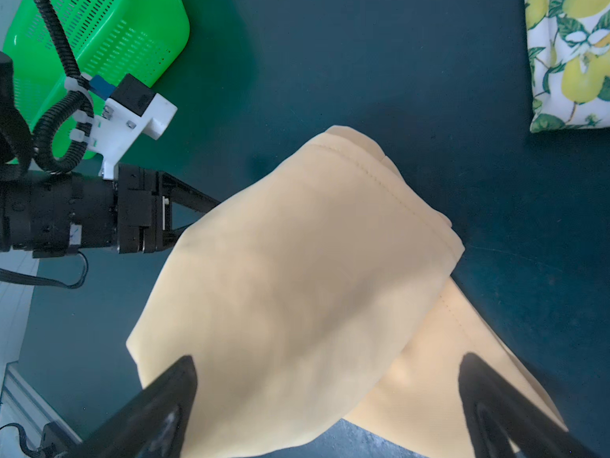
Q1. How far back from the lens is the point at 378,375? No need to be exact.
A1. approx. 162 mm

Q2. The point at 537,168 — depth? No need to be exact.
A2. approx. 169 mm

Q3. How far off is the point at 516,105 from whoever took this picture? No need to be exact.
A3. approx. 179 mm

